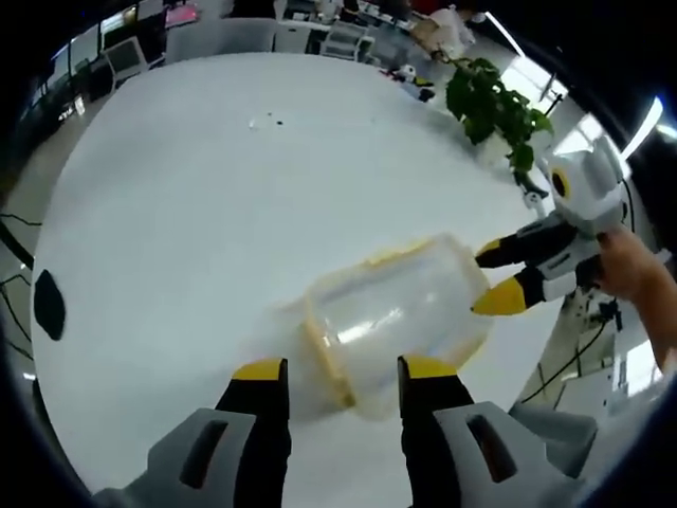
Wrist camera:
Which is at less depth: the white table at (x=212, y=191) or the potted green plant at (x=492, y=105)? The white table, by the look of it.
I want the one farther from the camera, point (x=416, y=109) or point (x=329, y=110). It would be point (x=416, y=109).
Is it the case that point (x=470, y=126) lies farther from the camera than point (x=402, y=321)? Write 1 for yes and 0 for no. 1
Depth-wise, point (x=485, y=101) or point (x=444, y=322): which comes first? Looks like point (x=444, y=322).
How far is point (x=346, y=305) from where the picture was taken? No need to be exact. About 223mm.
